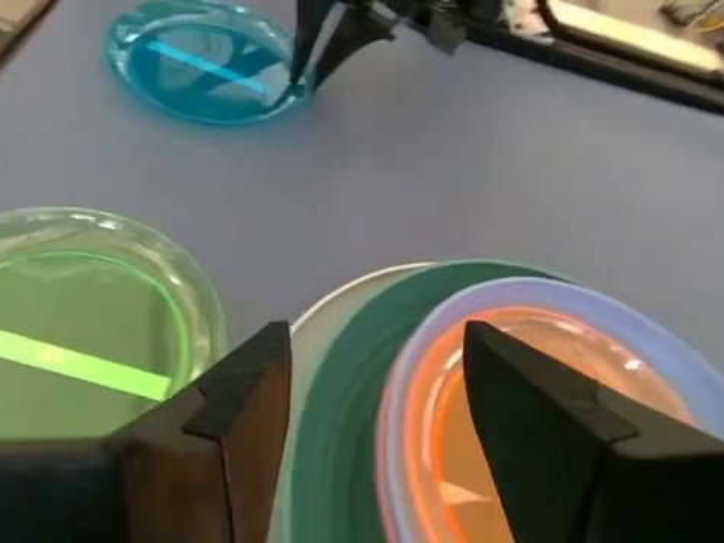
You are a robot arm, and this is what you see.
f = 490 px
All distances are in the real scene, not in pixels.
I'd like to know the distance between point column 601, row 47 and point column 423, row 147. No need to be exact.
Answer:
The real-world distance between point column 601, row 47 and point column 423, row 147 is approximately 0.34 m.
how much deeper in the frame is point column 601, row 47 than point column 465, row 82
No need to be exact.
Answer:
Seen from the camera, point column 601, row 47 lies further off than point column 465, row 82 by about 0.12 m.
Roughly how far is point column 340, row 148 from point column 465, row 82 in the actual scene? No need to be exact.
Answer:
The vector from point column 340, row 148 to point column 465, row 82 has a length of 0.18 m.
